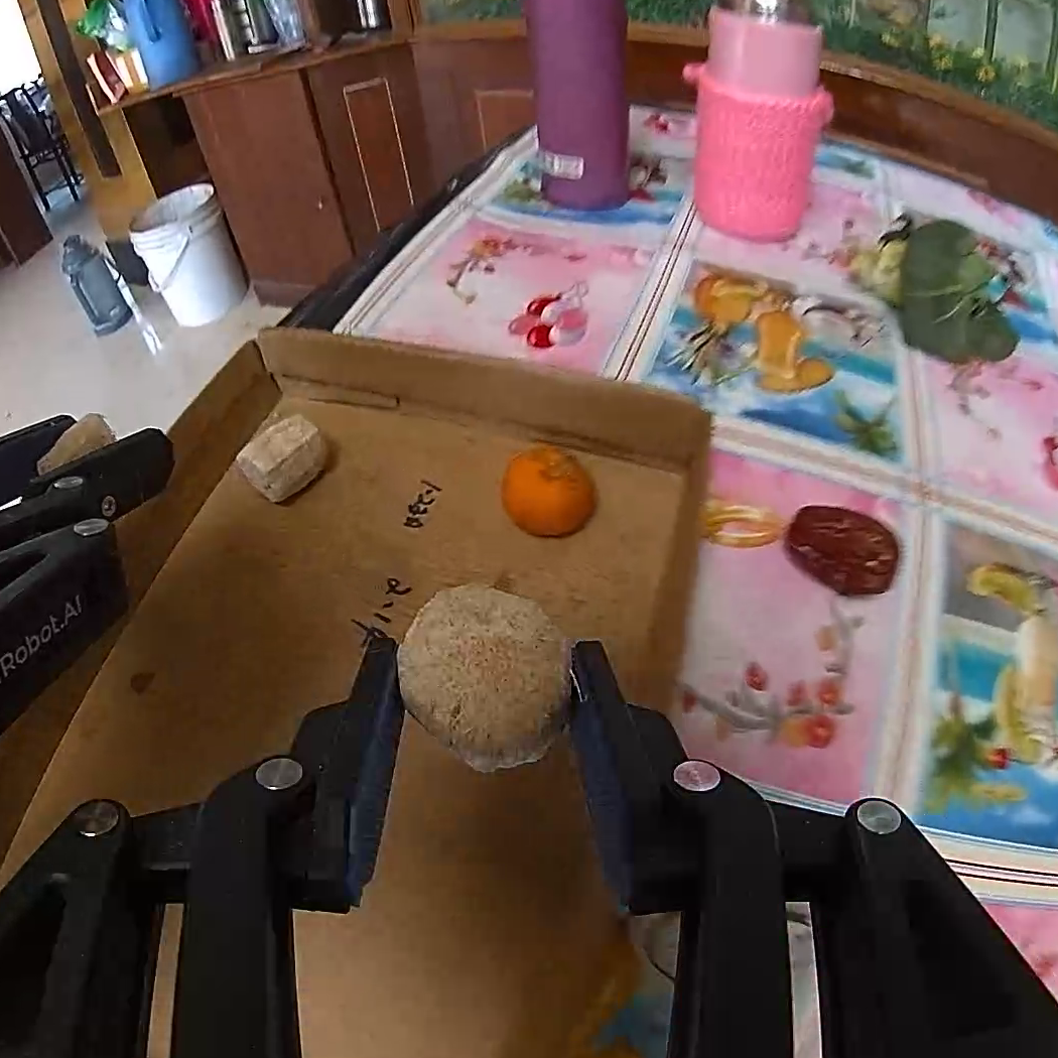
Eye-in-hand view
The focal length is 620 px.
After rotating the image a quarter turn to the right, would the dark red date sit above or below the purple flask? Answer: below
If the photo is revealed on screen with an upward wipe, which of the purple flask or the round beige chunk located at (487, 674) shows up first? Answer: the round beige chunk
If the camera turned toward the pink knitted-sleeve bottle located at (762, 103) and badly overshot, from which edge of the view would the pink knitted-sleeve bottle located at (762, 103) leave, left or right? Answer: left
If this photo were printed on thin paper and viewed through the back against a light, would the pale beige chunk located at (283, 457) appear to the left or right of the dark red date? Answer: right
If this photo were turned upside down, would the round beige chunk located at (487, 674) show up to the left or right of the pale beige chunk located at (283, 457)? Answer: left
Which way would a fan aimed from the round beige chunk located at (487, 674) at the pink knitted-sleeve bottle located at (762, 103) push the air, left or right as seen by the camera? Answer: right
